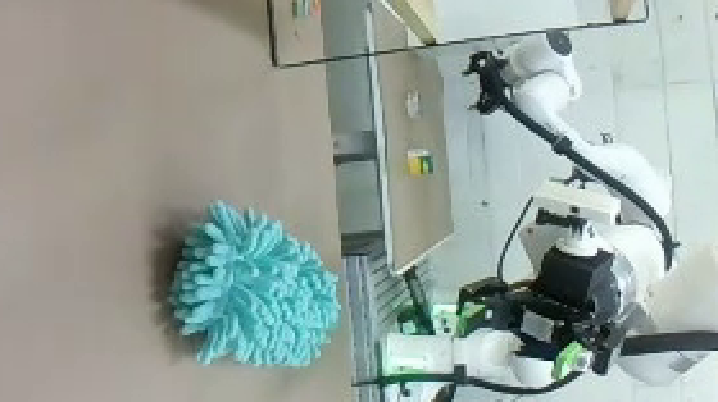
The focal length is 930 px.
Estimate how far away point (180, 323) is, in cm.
59.2
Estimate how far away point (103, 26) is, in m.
0.561
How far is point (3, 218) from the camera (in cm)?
44.5
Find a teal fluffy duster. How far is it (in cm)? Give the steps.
Location: (252, 290)
Edges: (237, 359), (278, 224)
Size in the image = √((278 − 237)² + (359 − 224)²) = 141 px
Physical size ≈ 10.8 cm
Distance from the camera = focal length × physical size ÷ size in the image = 930 × 10.8 ÷ 141 = 71.2 cm
